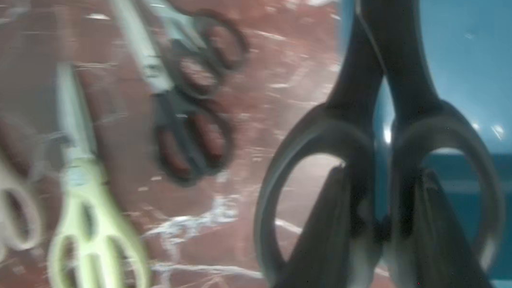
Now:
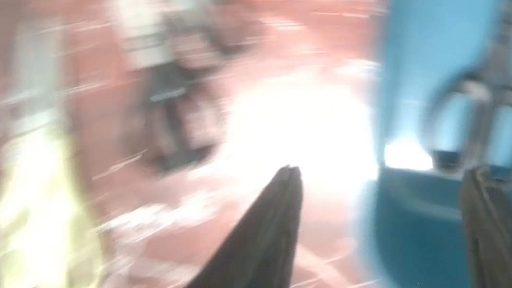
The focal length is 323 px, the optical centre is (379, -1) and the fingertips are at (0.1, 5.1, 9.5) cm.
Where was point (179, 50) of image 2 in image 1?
[186, 72]
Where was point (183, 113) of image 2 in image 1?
[199, 126]
